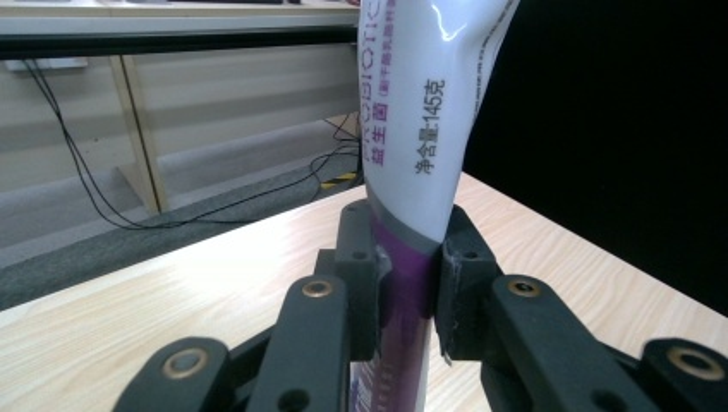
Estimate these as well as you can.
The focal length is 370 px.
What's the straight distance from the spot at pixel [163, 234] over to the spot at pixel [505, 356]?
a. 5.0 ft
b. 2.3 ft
a.
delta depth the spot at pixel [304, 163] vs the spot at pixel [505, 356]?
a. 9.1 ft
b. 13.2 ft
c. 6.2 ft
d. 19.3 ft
c.
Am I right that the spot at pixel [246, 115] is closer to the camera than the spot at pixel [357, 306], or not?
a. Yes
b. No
b.
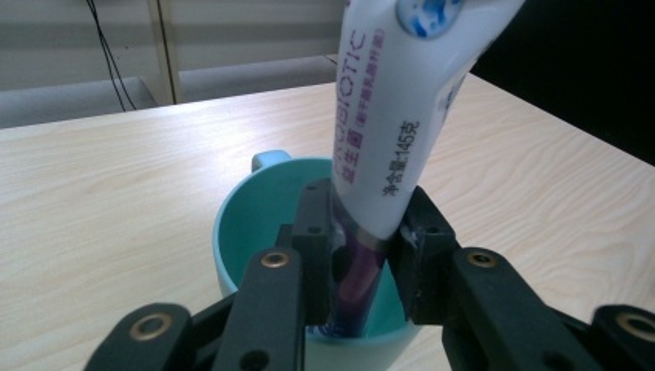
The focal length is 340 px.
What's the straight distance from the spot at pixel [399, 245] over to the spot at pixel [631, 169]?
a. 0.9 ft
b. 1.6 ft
b.
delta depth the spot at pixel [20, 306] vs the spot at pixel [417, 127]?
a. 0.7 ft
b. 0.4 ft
b.
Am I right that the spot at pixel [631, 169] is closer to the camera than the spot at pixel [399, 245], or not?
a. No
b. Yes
a.
